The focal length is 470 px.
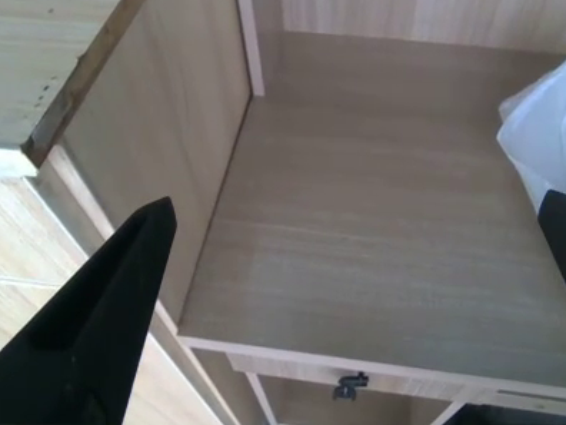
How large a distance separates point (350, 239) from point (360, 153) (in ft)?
0.39

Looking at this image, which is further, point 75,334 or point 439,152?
point 439,152

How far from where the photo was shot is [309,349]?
0.41m

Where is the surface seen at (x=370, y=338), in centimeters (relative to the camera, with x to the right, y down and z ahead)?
(7.8, 11.2, 41.8)

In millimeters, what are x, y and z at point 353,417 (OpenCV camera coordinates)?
(139, 403, 918)

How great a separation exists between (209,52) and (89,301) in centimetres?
37.7

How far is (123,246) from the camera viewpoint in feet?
0.36

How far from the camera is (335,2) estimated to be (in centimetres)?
63.8

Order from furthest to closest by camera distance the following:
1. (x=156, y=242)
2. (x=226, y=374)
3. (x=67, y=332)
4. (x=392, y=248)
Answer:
(x=226, y=374), (x=392, y=248), (x=156, y=242), (x=67, y=332)

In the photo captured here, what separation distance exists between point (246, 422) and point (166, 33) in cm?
68.1

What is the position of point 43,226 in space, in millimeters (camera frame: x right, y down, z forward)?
(-131, 8, 270)

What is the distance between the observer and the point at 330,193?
51.5 cm

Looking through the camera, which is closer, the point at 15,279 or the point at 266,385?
the point at 15,279

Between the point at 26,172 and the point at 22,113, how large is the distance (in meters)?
0.03

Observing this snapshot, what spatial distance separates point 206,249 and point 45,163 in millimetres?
250

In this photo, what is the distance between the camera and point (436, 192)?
511 millimetres

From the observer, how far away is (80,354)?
84 millimetres

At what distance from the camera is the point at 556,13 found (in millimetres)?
594

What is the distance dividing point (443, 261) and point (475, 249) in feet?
0.12

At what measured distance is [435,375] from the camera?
404 millimetres

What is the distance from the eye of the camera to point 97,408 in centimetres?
9.0

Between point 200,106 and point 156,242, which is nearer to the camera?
point 156,242

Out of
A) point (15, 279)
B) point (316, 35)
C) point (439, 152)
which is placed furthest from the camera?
point (316, 35)
